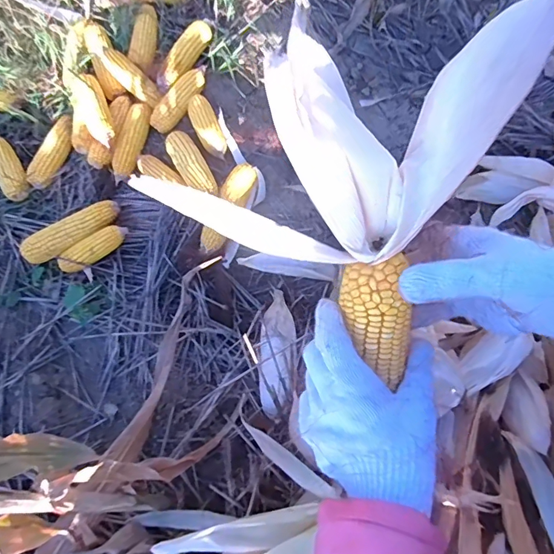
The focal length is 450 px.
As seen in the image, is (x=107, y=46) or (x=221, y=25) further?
(x=221, y=25)

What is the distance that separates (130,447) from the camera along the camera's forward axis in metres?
0.70

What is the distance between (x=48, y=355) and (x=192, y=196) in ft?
2.14

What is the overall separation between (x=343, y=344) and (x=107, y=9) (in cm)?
109.9

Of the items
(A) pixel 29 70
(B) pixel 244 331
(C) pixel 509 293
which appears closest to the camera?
(C) pixel 509 293

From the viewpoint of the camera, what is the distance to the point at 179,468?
0.65 meters

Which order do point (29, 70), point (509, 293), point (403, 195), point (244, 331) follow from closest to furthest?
point (509, 293) → point (403, 195) → point (244, 331) → point (29, 70)

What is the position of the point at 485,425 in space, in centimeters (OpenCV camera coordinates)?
(27.9, 19.9, 58.7)

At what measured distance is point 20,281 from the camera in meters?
0.90

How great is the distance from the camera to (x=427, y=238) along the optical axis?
0.34 m

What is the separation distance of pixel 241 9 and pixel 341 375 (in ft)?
3.57

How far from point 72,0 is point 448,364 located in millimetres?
1124

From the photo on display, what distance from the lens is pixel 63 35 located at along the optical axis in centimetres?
101.9

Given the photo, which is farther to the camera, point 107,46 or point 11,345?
point 107,46

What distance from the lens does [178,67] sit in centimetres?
97.3

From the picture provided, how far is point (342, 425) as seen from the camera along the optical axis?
0.986 ft

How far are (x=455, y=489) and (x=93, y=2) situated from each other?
1.22 m

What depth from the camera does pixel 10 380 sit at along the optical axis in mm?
795

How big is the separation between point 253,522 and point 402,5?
1208 millimetres

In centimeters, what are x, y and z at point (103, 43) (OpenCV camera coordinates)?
(-37.2, -50.1, 97.8)

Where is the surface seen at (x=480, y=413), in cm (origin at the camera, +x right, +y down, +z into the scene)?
(27.6, 18.5, 59.7)

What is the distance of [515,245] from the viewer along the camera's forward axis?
0.978 feet

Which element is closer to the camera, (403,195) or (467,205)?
(403,195)
